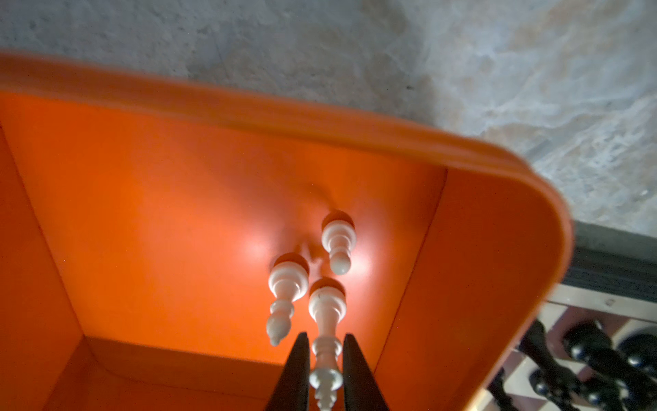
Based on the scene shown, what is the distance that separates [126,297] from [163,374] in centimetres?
6.3

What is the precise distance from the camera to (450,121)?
0.089 meters

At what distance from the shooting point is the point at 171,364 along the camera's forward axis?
0.151 meters

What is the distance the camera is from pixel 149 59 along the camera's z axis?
0.085 metres

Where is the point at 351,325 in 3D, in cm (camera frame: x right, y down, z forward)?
(1.5, 6.0, 13.0)

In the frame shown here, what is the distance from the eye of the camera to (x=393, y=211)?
101 millimetres

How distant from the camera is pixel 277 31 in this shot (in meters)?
0.080

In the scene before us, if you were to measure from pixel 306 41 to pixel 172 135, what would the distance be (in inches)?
2.42

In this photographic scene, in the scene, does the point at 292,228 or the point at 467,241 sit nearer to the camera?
the point at 467,241

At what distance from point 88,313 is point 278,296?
0.405 feet

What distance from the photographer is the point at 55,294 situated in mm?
123

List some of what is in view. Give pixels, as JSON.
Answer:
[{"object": "orange tray", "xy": [249, 117]}]

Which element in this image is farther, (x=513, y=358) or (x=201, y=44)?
(x=513, y=358)

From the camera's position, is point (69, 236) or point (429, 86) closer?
point (429, 86)

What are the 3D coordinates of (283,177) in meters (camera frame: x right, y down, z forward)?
(-0.017, -0.013, 0.097)

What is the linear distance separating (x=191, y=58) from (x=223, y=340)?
0.451 feet

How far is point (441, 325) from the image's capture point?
8.1cm

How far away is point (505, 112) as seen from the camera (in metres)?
0.087
